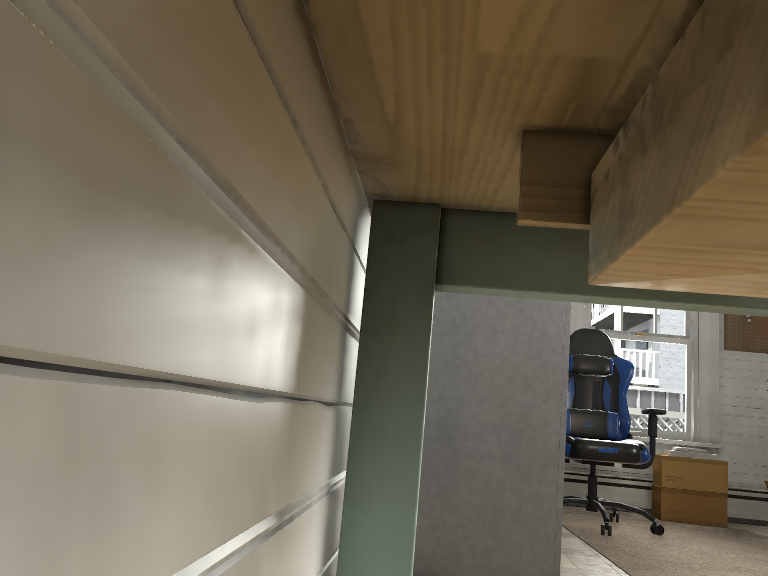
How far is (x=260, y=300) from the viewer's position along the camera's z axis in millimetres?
298

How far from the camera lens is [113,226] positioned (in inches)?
6.37

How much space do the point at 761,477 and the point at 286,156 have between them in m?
5.393

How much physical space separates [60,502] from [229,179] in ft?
0.426

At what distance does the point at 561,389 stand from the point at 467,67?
6.784ft

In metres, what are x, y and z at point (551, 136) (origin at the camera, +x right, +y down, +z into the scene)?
(0.105, -0.095, 0.422)

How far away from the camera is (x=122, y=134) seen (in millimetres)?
163

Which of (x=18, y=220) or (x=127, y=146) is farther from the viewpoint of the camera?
(x=127, y=146)

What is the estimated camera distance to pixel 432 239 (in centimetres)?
58.2

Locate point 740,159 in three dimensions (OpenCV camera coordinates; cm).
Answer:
(10.8, -3.9, 20.5)

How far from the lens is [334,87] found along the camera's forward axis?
39.4cm

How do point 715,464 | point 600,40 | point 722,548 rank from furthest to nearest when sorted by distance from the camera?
point 715,464, point 722,548, point 600,40

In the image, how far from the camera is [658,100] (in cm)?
28.6

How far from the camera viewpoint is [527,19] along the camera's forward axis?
31.0cm

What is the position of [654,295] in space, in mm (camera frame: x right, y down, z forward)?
(229, 6, 571)

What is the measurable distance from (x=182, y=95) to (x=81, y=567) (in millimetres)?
128

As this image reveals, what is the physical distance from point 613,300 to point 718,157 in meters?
0.383

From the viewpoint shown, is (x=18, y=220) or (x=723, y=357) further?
(x=723, y=357)

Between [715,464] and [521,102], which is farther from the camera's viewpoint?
[715,464]

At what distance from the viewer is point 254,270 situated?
0.285 meters

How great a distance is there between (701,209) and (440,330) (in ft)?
6.950

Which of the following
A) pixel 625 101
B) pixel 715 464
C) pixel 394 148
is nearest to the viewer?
pixel 625 101

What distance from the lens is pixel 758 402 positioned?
15.965 feet
